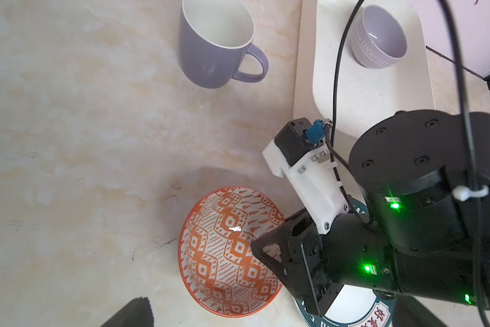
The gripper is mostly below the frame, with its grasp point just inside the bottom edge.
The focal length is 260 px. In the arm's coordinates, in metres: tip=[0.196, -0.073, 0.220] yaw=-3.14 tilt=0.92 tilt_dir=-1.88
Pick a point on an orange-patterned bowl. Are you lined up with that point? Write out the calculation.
Orange-patterned bowl: pixel (232, 284)
Spot straight below the gripper: (197, 295)
Offset right in the image ≈ 0.040 m
Offset up in the image ≈ 0.009 m
Image right, in the arm's axes = (cos(yaw), sin(yaw)) = (cos(-3.14), sin(-3.14)) = (-1.000, -0.002)
Image up, in the arm's axes = (-sin(yaw), cos(yaw)) = (0.002, -1.000)
Move = offset right × image right + offset up × image up = 0.040 × (-1.000, -0.002) + 0.009 × (0.002, -1.000) = (-0.040, -0.009) m
Goal = tip + move = (0.196, -0.073) + (-0.040, -0.009) = (0.156, -0.082) m
Length of the move = √((-0.040)² + (-0.009)²) = 0.041 m
Lined up (within 0.02 m)? 0.041 ≥ 0.02, so no
